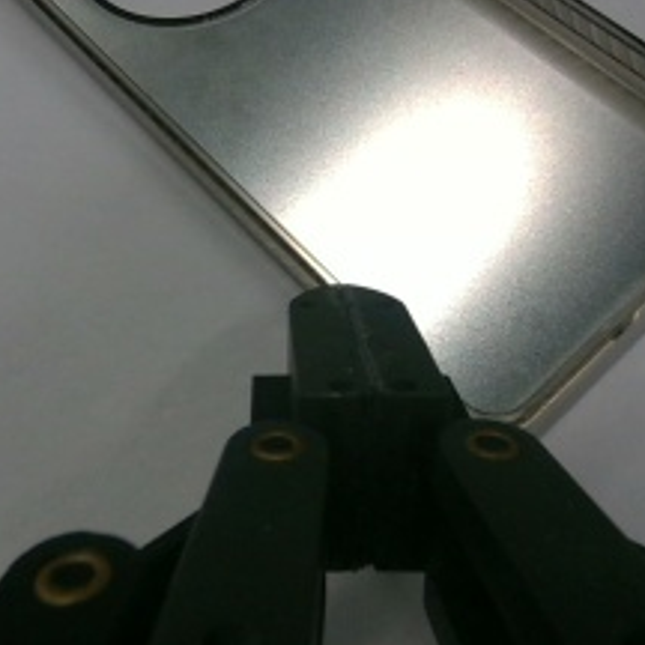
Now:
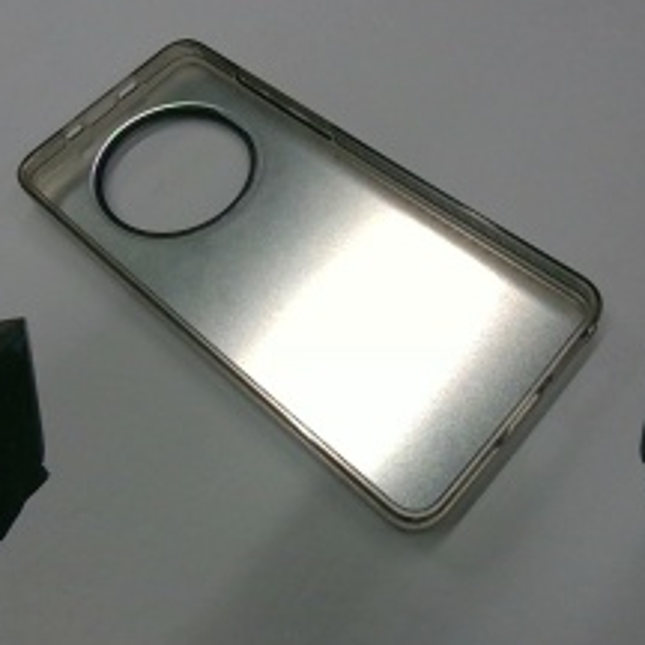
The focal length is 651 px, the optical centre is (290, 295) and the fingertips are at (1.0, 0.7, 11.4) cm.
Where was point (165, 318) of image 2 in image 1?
[156, 128]
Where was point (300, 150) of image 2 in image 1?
out of view
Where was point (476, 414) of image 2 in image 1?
[578, 292]
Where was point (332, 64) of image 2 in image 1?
out of view
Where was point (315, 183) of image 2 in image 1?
out of view
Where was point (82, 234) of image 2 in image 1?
[54, 11]
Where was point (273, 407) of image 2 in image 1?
[294, 253]
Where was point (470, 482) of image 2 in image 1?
[573, 380]
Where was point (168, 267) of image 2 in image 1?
[165, 63]
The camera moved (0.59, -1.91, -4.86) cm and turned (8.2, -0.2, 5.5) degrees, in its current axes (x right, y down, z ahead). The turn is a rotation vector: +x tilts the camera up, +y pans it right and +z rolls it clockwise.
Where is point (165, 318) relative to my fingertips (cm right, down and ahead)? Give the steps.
Match in image 1: (156, 128)
Lens distortion: small
Without the rotation = (156, 128) rotated by (-8.2, 0.2, -5.5) degrees = (151, 237)
Parallax in y = 237 − 318 = -81 px
Pixels from centre = 237 − 295 = -58 px
Depth = (focal length × move down − pixels from centre × move ahead) / parallax = (651 × (-1.91) − (-58) × (-4.86)) / (-81) = (-1243.41 − 281.88) / (-81) = -1525.29 / (-81) = 18.8 cm
Right of the camera = (x − centre x) × depth / focal length = (165 − 290) × 18.8 / 651 = -3.6 cm
Down from the camera = (y − centre y) × depth / focal length = (318 − 295) × 18.8 / 651 = 0.7 cm
From the fingertips = (right, down, depth) − fingertips = (-3.6, 0.7, 18.8) − (1.0, 0.7, 11.4) = (-4.6, 0.0, 7.4) cm
Would the fingertips close on that exact spot? no
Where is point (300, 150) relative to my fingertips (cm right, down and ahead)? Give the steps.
Match in image 1: out of view, so can't triangulate
Estimated depth ≈ 21.8 cm
Right of the camera = (x − centre x) × depth / focal length = (300 − 290) × 21.8 / 651 = 0.3 cm
Down from the camera = (y − centre y) × depth / focal length = (150 − 295) × 21.8 / 651 = -4.9 cm
From the fingertips = (right, down, depth) − fingertips = (0.3, -4.9, 21.8) − (1.0, 0.7, 11.4) = (-0.7, -5.6, 10.4) cm
Would the fingertips close on that exact spot? no
